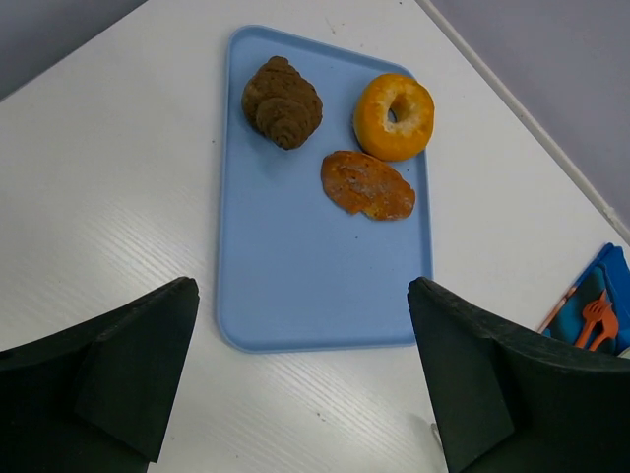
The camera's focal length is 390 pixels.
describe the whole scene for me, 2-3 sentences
A blue tray sits on a white table with three bakery-style items on it: a brown croissant-like one, a golden ring and a glossy reddish-brown piece. Two dark gripper fingers come in from the bottom corners. At the right edge there's a blue container with an orange fork-like utensil in it.

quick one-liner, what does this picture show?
A gripper's view looking down at a blue tray of bread and pastry items on a white table.

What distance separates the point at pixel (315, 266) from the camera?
14.2 inches

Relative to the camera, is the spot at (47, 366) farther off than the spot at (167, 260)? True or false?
false

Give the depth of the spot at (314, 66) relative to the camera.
15.8 inches

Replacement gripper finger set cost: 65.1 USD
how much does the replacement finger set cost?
65.1 USD

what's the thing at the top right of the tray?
a golden ring-shaped bagel or doughnut

